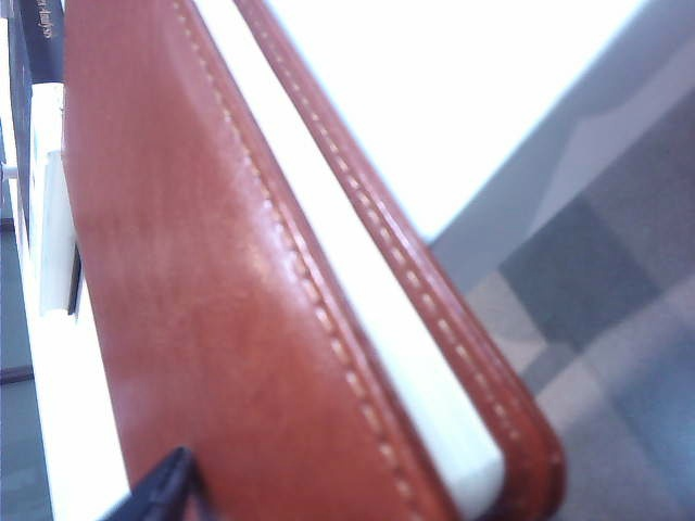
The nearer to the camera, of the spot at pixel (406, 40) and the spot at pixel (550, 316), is the spot at pixel (406, 40).
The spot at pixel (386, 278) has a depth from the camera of 6.4 cm.
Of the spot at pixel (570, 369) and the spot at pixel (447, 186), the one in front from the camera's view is the spot at pixel (447, 186).
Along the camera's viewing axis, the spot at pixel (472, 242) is 7.4 cm out.
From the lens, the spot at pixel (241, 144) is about 7.3 cm away.
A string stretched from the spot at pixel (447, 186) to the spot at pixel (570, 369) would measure 88.9 cm.
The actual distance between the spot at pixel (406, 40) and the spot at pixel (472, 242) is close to 3.1 cm.
